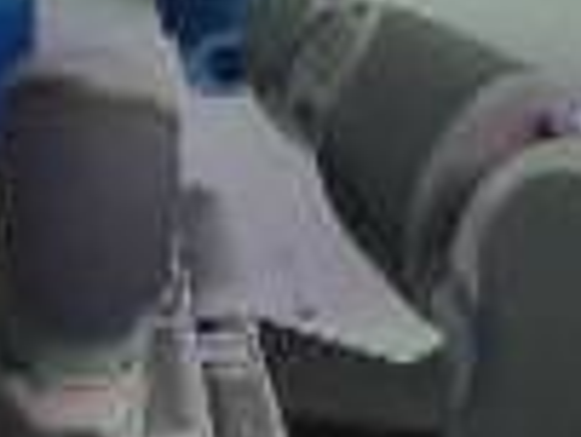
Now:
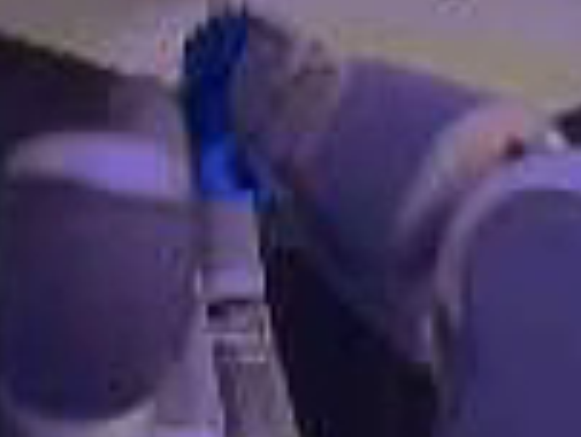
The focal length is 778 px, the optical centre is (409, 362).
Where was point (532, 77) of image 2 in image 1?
hidden
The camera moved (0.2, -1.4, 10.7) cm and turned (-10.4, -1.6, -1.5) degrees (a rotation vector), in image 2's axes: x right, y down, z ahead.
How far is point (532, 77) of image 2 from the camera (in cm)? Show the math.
Same point in image 1: hidden, so can't triangulate
Depth: about 23.0 cm
